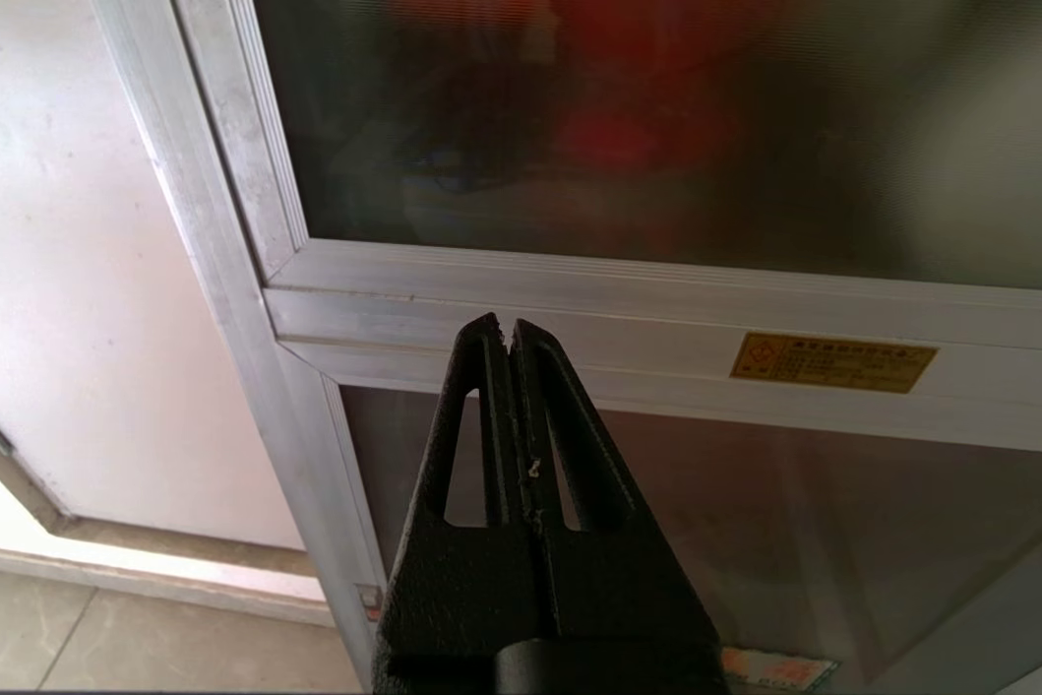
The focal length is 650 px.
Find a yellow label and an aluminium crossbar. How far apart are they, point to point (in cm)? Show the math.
Yellow label: pixel (834, 361), depth ~ 32.9 cm
Aluminium crossbar: pixel (657, 315), depth ~ 33.0 cm
Gap across the image ~ 9.5 cm
Depth gap = 33.0 - 32.9 = 0.1 cm
Total distance = sqrt(gap across the image**2 + depth gap**2) = sqrt(9.5**2 + 0.1**2) = 9.5 cm
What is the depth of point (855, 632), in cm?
51.8
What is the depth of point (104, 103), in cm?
54.9
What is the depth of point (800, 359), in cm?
33.2
